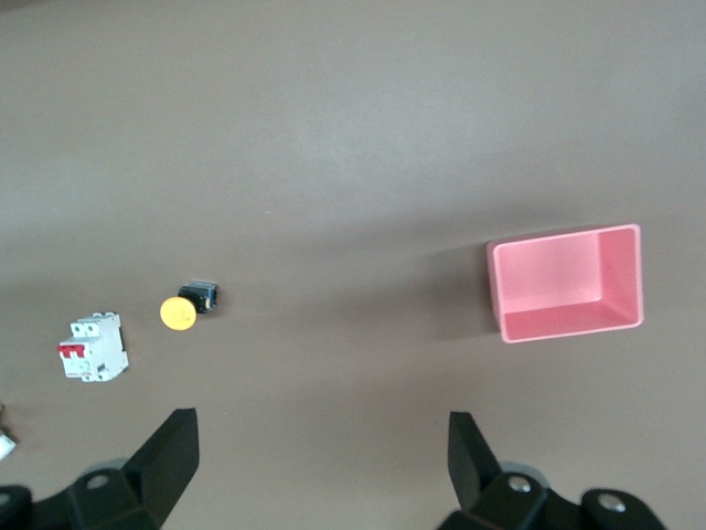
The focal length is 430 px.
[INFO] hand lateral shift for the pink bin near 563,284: Right by 26.1 centimetres.
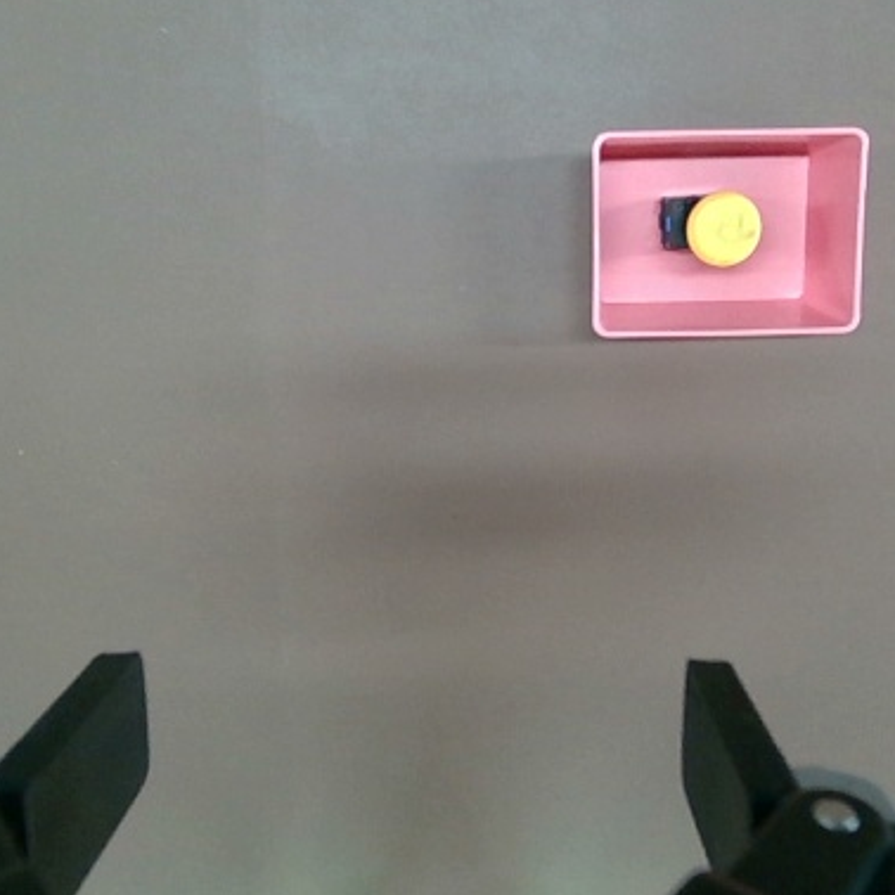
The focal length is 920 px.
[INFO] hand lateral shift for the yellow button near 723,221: Right by 13.7 centimetres.
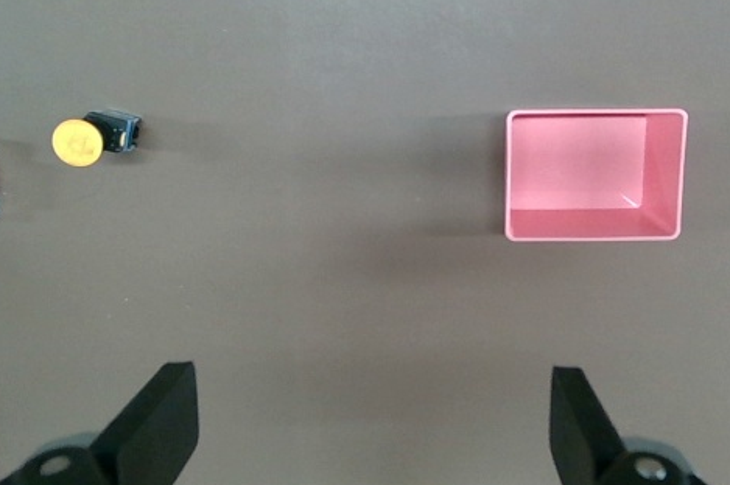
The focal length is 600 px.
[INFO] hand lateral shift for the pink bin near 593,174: Right by 17.5 centimetres.
